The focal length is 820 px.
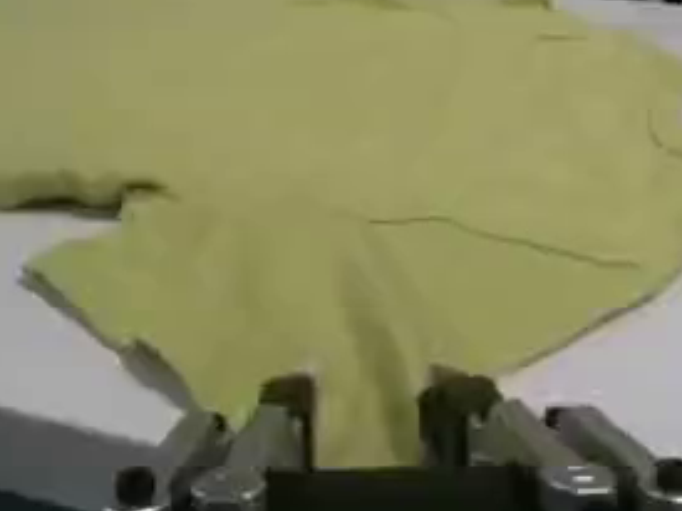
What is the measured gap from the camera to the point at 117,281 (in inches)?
10.72

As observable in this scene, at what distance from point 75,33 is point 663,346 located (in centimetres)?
41.8

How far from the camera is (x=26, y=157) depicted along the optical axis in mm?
351

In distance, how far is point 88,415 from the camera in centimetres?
22.3

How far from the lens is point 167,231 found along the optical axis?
29.6 cm

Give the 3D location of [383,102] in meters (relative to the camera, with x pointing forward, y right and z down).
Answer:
(0.431, 0.022, -0.081)

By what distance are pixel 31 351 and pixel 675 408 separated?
188 mm

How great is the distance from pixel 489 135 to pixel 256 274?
0.170m

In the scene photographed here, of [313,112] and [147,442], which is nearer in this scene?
[147,442]

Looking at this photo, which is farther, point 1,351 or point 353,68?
point 353,68

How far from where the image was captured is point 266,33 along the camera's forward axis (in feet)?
1.782

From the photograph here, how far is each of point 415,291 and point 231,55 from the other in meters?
0.277

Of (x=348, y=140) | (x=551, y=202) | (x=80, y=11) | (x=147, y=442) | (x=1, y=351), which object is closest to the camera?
(x=147, y=442)

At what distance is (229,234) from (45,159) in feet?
0.360

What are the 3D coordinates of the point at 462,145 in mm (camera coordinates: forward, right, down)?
(385, 57, -52)

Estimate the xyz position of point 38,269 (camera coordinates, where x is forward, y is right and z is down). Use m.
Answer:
(0.274, -0.100, 0.004)

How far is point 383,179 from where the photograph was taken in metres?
0.350

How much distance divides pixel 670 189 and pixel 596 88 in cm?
13.0

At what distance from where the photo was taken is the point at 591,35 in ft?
1.806

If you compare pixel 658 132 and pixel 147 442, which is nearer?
pixel 147 442

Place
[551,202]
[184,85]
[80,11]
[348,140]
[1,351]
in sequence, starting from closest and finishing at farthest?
[1,351], [551,202], [348,140], [184,85], [80,11]

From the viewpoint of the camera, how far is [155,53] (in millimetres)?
496

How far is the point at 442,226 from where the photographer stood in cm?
31.7
